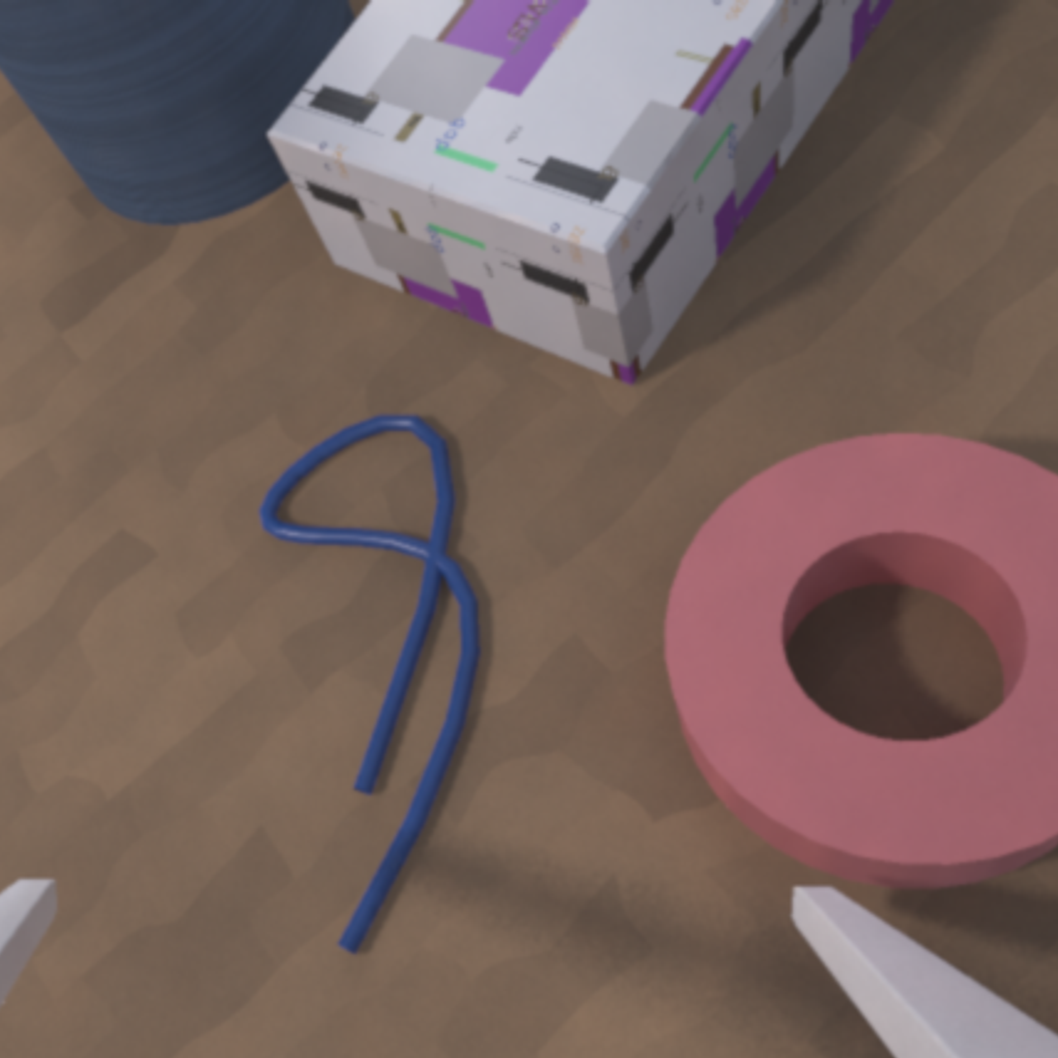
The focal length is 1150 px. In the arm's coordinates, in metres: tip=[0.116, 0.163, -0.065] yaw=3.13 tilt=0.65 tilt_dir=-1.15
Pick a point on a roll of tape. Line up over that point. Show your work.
Roll of tape: pixel (967, 553)
Going straight down, the gripper lands at: (474, 929)
Gap right in the image: about 0.077 m
Gap up in the image: about 0.048 m
Image right, in the arm's axes = (cos(yaw), sin(yaw)) = (cos(3.13), sin(3.13)) = (-1.000, 0.012)
Image up, in the arm's axes = (-sin(yaw), cos(yaw)) = (-0.012, -1.000)
Move = gap right * image right + gap up * image up = 0.077 * (-1.000, 0.012) + 0.048 * (-0.012, -1.000) = (-0.078, -0.047) m
Target = tip + move = (0.116, 0.163) + (-0.078, -0.047) = (0.038, 0.116) m
Distance to move = sqrt((-0.078)^2 + (-0.047)^2) = 0.091 m
Lined up already (within 0.02 m)? 0.091 >= 0.02, so no
